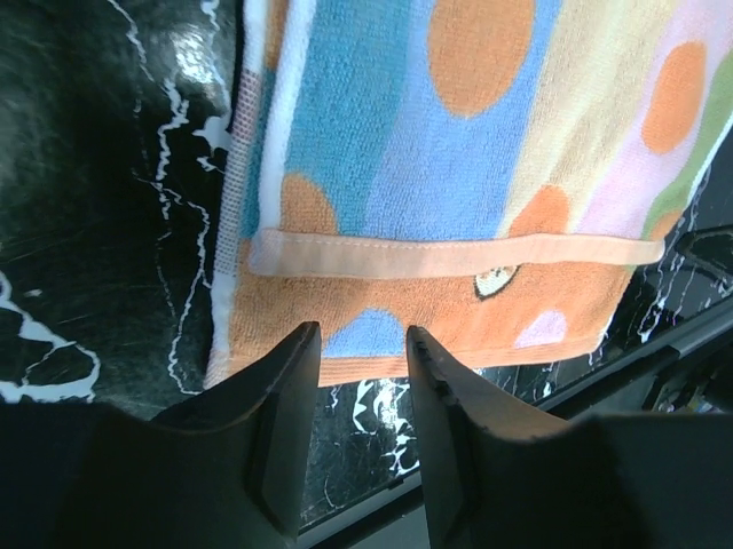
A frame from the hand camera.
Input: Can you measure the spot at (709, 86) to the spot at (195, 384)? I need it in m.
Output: 0.267 metres.
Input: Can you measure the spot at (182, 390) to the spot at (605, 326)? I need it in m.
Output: 0.249 metres.
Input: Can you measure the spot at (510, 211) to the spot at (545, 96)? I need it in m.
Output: 0.045 metres.
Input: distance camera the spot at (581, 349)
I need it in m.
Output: 0.277 metres.
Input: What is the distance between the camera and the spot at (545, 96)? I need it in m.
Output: 0.166 metres.
